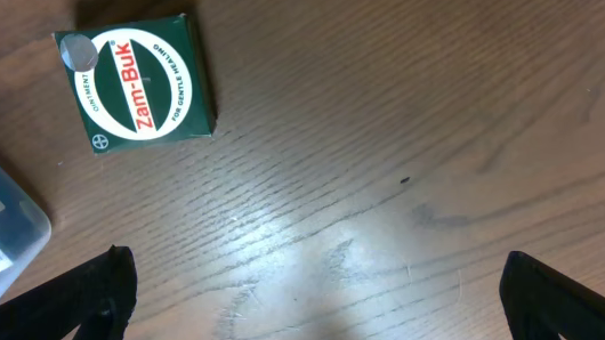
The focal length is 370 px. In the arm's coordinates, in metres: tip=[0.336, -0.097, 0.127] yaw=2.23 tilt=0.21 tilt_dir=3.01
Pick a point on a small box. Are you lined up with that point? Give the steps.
Small box: pixel (142, 91)
Where the gripper would land: (284, 136)
Gap right in the picture ≈ -0.070 m
Gap up in the picture ≈ 0.033 m
Picture right, in the arm's axes = (cos(yaw), sin(yaw)) = (cos(2.23), sin(2.23)) = (-0.612, 0.790)
Picture up, in the arm's axes = (-sin(yaw), cos(yaw)) = (-0.790, -0.612)
Move = gap right × picture right + gap up × picture up = -0.070 × (-0.612, 0.790) + 0.033 × (-0.790, -0.612) = (0.017, -0.075) m
Target = tip + move = (0.336, -0.097) + (0.017, -0.075) = (0.353, -0.172) m
Distance to move = √(0.017² + (-0.075)²) = 0.077 m
Lined up (within 0.02 m)? 0.077 ≥ 0.02, so no
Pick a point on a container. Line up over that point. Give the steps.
Container: pixel (2, 223)
Where the gripper would land: (284, 136)
Gap right in the picture ≈ -0.156 m
Gap up in the picture ≈ -0.040 m
Picture right, in the arm's axes = (cos(yaw), sin(yaw)) = (cos(2.23), sin(2.23)) = (-0.612, 0.790)
Picture up, in the arm's axes = (-sin(yaw), cos(yaw)) = (-0.790, -0.612)
Move = gap right × picture right + gap up × picture up = -0.156 × (-0.612, 0.790) + (-0.040) × (-0.790, -0.612) = (0.127, -0.099) m
Target = tip + move = (0.336, -0.097) + (0.127, -0.099) = (0.463, -0.196) m
Distance to move = √(0.127² + (-0.099)²) = 0.161 m
Lined up before the move (within 0.02 m)? 0.161 ≥ 0.02, so no
